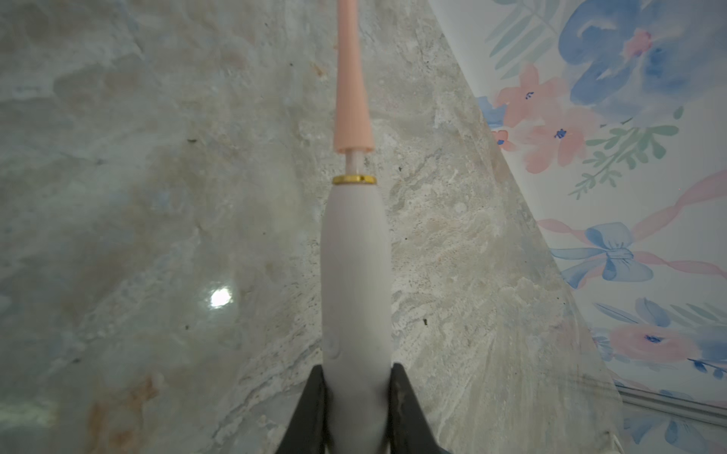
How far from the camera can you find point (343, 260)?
74mm

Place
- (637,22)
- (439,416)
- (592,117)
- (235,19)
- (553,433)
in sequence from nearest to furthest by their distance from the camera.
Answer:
(235,19) < (439,416) < (637,22) < (592,117) < (553,433)

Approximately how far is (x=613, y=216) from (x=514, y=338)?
257 millimetres

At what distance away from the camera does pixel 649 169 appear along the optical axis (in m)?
0.323

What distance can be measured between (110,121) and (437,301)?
0.227m

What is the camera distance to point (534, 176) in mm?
391

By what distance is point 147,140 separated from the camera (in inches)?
4.29

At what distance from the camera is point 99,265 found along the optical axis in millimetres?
95

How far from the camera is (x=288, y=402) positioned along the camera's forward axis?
0.131 m

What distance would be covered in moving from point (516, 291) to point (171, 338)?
0.353m

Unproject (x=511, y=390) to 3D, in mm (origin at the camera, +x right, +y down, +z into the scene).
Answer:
(170, 165, 281)

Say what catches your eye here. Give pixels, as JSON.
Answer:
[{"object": "white electric toothbrush", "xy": [353, 254]}]

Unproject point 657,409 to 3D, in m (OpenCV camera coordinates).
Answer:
(0.729, 0.407, 0.617)

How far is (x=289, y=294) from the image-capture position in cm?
13.9

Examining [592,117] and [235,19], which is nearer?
[235,19]

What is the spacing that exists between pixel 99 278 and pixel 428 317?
19.9cm

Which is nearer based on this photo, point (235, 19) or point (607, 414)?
point (235, 19)

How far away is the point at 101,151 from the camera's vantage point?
3.93 inches
